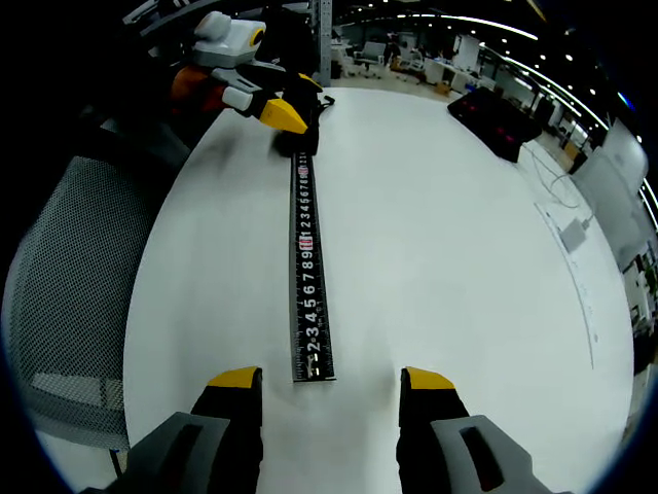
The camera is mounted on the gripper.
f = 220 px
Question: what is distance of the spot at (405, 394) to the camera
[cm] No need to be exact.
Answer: 8 cm

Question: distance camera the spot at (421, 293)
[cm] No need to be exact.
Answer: 16 cm

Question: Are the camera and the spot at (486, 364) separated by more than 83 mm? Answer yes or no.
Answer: yes

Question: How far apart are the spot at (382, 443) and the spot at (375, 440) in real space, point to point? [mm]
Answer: 6 mm

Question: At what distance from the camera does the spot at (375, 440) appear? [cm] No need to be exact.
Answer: 11 cm

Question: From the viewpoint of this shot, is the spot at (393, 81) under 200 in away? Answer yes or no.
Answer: yes

